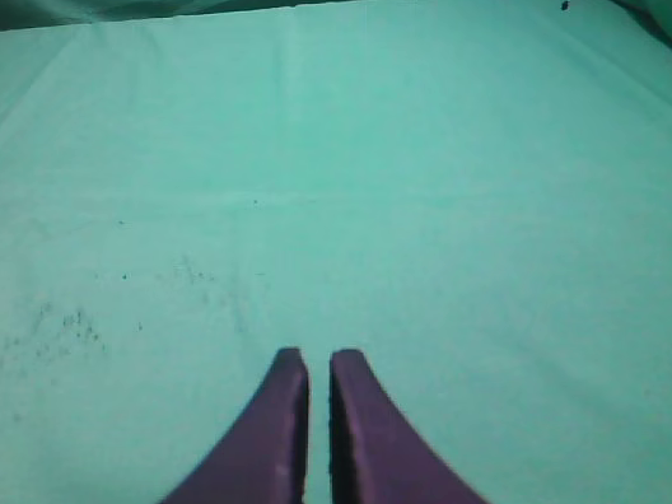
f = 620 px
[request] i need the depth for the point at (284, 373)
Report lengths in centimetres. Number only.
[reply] 10.4
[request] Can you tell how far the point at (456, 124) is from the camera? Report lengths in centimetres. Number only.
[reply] 45.6
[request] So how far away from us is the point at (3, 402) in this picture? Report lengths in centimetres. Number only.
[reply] 29.7
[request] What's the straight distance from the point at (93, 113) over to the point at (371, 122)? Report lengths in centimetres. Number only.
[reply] 23.4
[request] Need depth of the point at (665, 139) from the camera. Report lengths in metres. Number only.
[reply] 0.419
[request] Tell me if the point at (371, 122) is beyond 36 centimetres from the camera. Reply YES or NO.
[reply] YES
